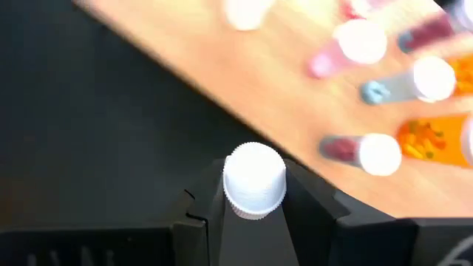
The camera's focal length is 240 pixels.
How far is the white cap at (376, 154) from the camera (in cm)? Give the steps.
Physical size ≈ 2.7 cm
Endpoints: (357, 154), (401, 154)
Size in pixels = 401 - 357 = 44 px
Depth = focal length · physical size / size in pixels = 240 · 2.7 / 44 = 14.7 cm
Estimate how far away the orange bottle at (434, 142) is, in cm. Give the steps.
Physical size ≈ 3.5 cm
Endpoints: (434, 117), (434, 161)
Size in pixels = 161 - 117 = 44 px
Depth = focal length · physical size / size in pixels = 240 · 3.5 / 44 = 19.1 cm
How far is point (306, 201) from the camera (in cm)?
7.4
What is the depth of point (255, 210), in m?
0.088
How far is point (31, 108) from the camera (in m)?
0.224
